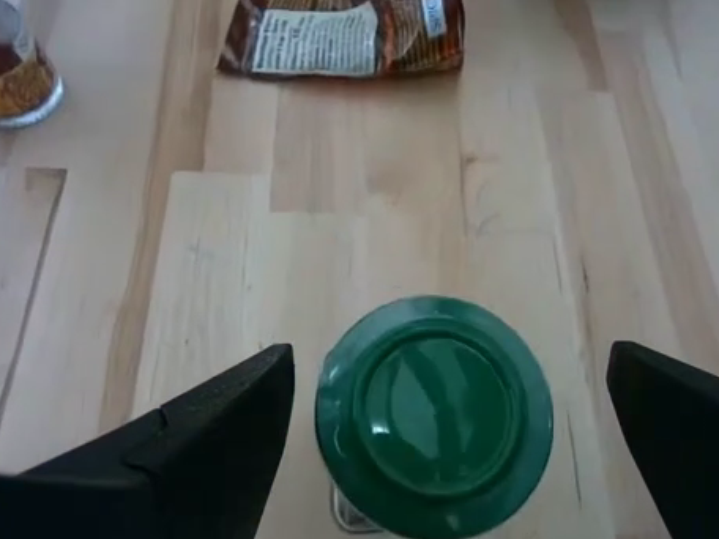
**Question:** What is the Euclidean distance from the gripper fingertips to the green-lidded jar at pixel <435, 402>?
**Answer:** 2.1 cm

